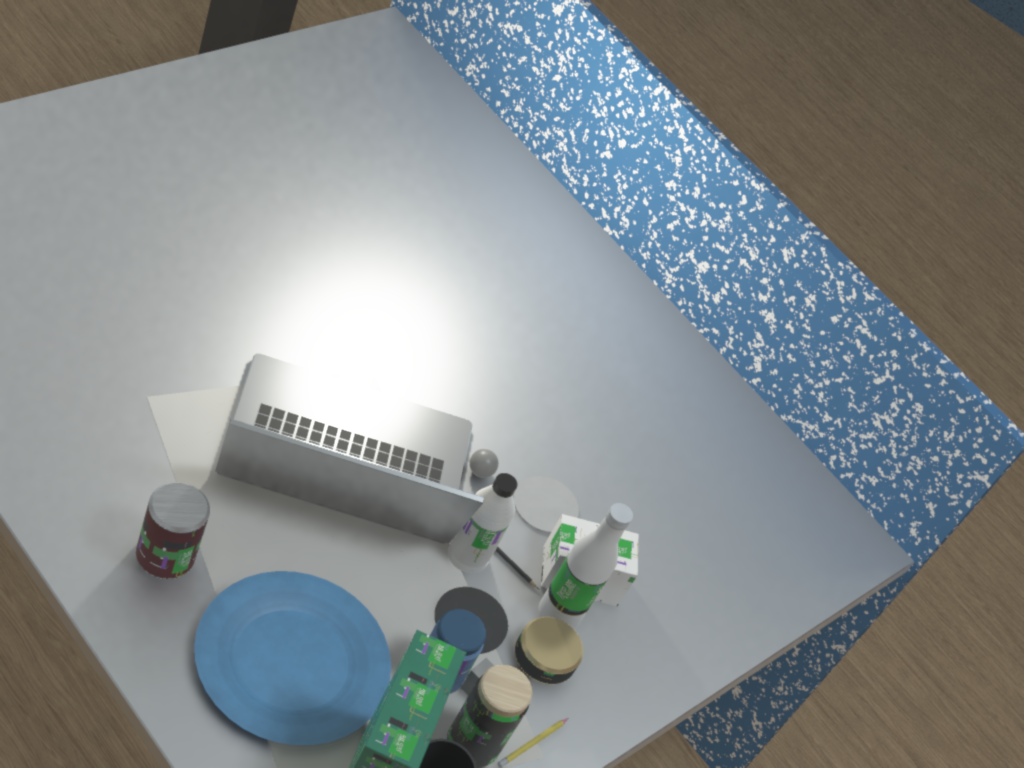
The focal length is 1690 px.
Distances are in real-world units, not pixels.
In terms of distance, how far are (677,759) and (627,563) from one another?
917 mm

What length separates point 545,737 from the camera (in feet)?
6.91

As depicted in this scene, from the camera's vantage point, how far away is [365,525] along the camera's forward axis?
223.5cm

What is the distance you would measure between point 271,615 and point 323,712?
0.480ft

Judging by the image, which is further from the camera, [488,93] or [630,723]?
[488,93]

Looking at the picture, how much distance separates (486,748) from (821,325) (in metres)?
0.86

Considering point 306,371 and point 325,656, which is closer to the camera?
point 325,656

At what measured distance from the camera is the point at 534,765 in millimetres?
2082

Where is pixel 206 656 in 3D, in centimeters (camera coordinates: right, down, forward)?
(-36.6, 32.7, 202.0)

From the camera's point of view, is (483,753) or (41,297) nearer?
(483,753)

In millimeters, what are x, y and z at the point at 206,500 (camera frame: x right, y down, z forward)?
(-371, 141, 2046)

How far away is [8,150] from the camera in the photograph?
2.47 m

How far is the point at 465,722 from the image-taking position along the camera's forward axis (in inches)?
78.87

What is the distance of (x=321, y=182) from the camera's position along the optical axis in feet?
8.64

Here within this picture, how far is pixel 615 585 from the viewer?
2246mm

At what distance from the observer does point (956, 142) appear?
4.60 meters

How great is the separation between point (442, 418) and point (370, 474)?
0.33 metres
